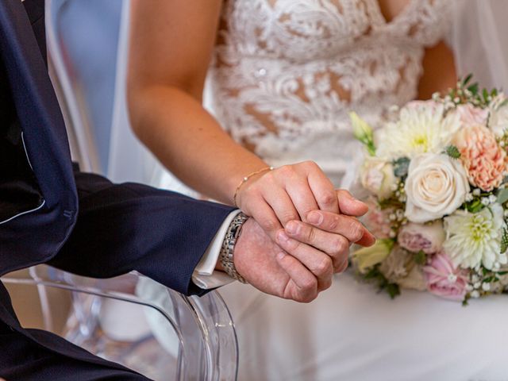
length the white shirt cuff please
A) 0.10 m
B) 0.04 m
C) 0.44 m
D) 0.21 m
A
The gold bracelet length?
A) 0.06 m
B) 0.04 m
A
